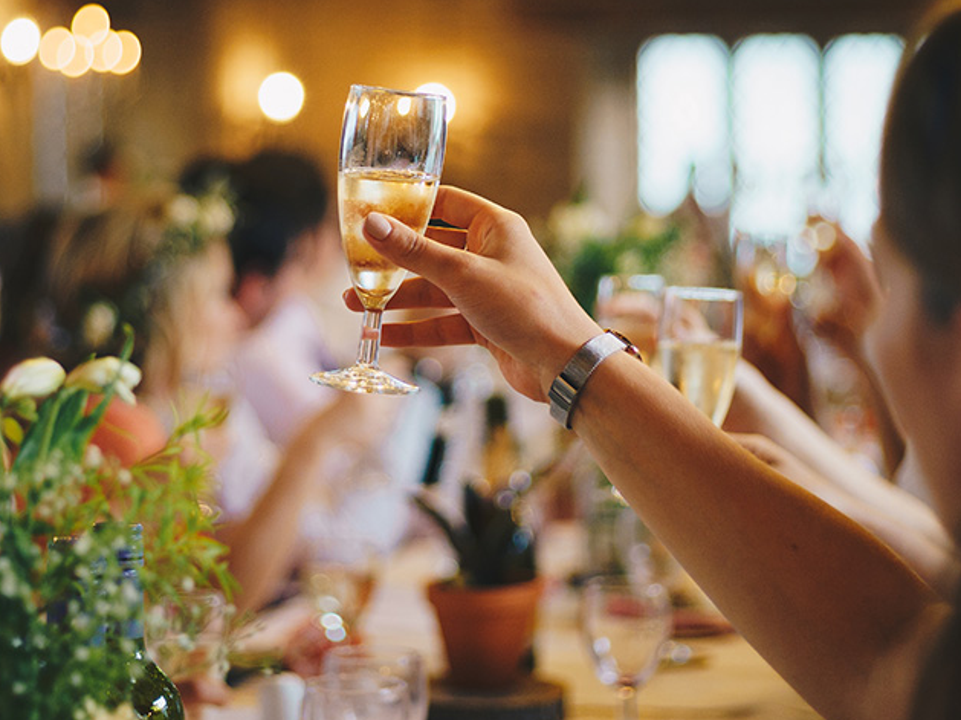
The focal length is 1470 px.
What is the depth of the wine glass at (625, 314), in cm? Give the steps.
Endpoints: (647, 274), (647, 365)
True span ~ 10.7 cm
Apparent span = 365 - 274 = 91 px
Depth = focal length * true span / apparent span = 1470 * 10.7 / 91 = 172.8 cm
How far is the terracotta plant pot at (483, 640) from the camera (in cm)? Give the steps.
Endpoints: (426, 592), (542, 592)
True span ~ 13.7 cm
Apparent span = 542 - 426 = 116 px
Depth = focal length * true span / apparent span = 1470 * 13.7 / 116 = 173.6 cm
